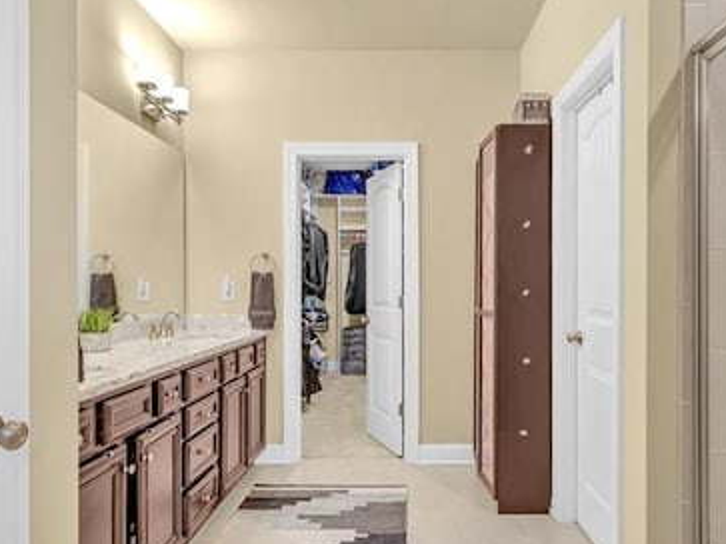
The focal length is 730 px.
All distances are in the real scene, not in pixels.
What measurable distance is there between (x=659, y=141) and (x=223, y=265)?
314 centimetres

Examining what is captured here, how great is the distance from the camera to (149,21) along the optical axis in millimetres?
4209

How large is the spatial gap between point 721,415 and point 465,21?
2.83 meters

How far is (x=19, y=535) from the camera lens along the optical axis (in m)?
1.28

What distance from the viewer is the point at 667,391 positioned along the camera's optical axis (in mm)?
2218

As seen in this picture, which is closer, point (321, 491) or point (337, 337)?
point (321, 491)

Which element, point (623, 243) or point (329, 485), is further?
point (329, 485)

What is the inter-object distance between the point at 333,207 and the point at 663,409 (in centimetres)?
662

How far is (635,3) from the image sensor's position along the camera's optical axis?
2388 millimetres

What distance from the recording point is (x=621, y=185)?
2.50 metres

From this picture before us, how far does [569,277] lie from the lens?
3510 mm

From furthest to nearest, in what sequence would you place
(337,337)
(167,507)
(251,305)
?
(337,337)
(251,305)
(167,507)

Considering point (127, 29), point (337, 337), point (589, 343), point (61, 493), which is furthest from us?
point (337, 337)

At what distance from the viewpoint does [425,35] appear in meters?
4.43

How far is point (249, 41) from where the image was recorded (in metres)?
4.61

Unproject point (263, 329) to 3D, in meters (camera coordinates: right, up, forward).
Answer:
(-0.63, -0.36, 4.66)

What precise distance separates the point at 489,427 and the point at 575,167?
56.5 inches

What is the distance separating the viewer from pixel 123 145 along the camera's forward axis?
385cm

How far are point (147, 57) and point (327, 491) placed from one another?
263cm

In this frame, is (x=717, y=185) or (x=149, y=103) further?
(x=149, y=103)

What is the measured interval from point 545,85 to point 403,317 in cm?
171

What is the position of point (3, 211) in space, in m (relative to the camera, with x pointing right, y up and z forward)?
(-0.60, 0.10, 1.25)

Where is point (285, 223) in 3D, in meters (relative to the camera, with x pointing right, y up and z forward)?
(-0.50, 0.31, 4.76)
